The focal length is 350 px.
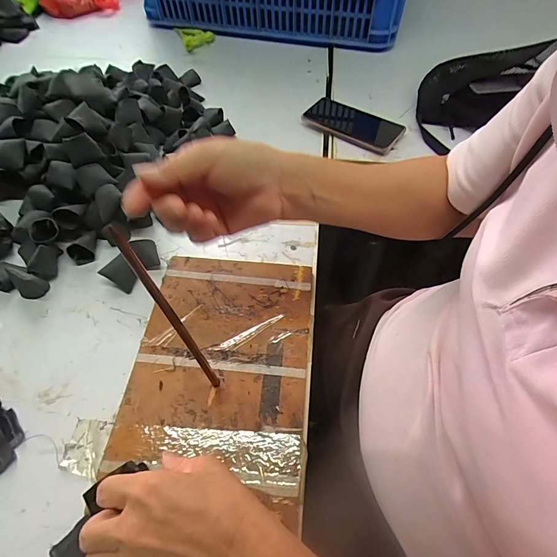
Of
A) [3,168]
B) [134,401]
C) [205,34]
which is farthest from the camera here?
[205,34]

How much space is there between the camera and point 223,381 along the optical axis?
357 millimetres

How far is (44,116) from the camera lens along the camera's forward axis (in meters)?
0.492

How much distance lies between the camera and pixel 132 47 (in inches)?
31.33

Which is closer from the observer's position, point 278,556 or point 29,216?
point 278,556

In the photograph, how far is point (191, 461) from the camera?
10.49 inches

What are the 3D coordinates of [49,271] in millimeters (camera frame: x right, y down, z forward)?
(-280, -9, 433)

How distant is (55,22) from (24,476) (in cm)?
95.2

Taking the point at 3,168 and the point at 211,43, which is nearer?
the point at 3,168

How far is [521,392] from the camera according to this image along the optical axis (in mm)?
183

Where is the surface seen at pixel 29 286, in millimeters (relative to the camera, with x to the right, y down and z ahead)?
(-292, 10, 413)

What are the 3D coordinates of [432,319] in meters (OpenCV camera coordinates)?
(0.145, 0.039, 0.334)

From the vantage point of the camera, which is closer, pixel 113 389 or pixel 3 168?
pixel 113 389

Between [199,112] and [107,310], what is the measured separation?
0.373 m

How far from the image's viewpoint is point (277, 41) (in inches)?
30.10

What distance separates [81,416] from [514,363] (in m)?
0.372

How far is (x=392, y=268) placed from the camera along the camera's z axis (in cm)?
103.0

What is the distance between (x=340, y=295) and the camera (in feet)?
3.437

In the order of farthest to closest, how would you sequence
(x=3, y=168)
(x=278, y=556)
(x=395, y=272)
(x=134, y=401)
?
(x=395, y=272), (x=3, y=168), (x=134, y=401), (x=278, y=556)

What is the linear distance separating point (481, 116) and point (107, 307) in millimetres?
633

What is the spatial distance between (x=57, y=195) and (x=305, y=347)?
1.248 feet

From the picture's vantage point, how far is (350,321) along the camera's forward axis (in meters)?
0.447

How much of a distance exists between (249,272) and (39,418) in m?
0.262
